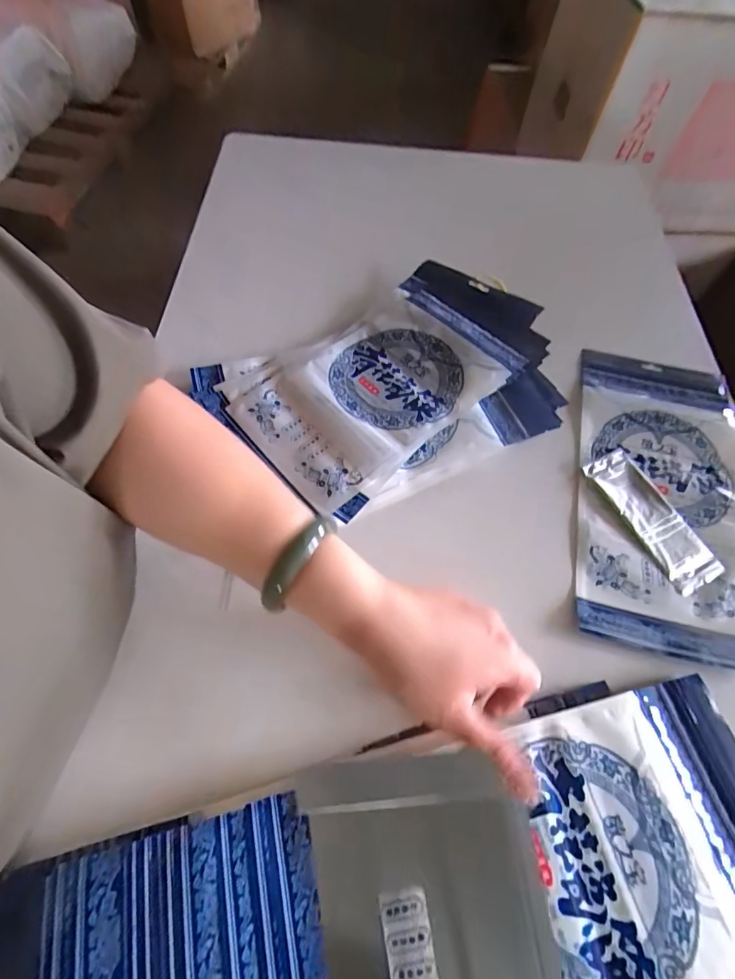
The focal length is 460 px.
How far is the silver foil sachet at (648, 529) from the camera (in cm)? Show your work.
Edge pixels: (601, 458), (705, 585)
Physical size ≈ 14.5 cm
Size in pixels = √((705 − 601)² + (585 − 458)²) = 164 px
Distance = focal length × physical size ÷ size in pixels = 460 × 14.5 ÷ 164 = 40.7 cm
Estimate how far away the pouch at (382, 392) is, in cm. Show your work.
Edge pixels: (263, 457), (541, 308)
Physical size ≈ 31.1 cm
Size in pixels = √((541 − 263)² + (457 − 308)²) = 315 px
Distance = focal length × physical size ÷ size in pixels = 460 × 31.1 ÷ 315 = 45.4 cm
